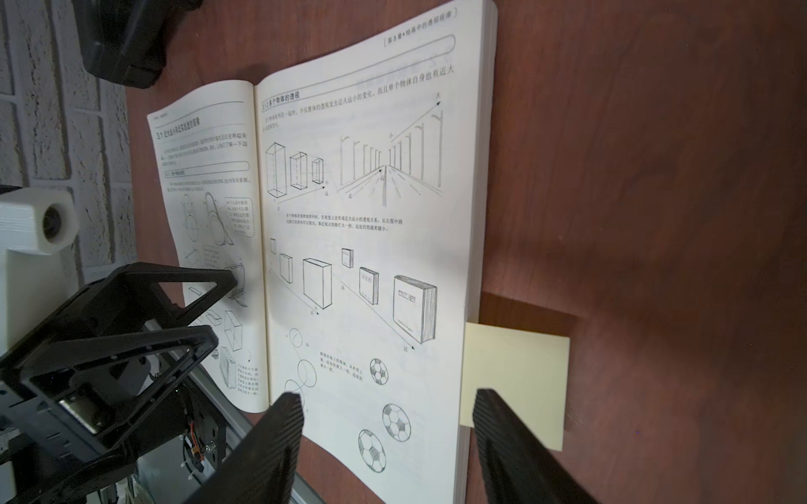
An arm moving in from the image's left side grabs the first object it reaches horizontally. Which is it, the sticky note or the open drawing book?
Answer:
The open drawing book.
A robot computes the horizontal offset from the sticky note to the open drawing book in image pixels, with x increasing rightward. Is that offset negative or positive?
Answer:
Negative.
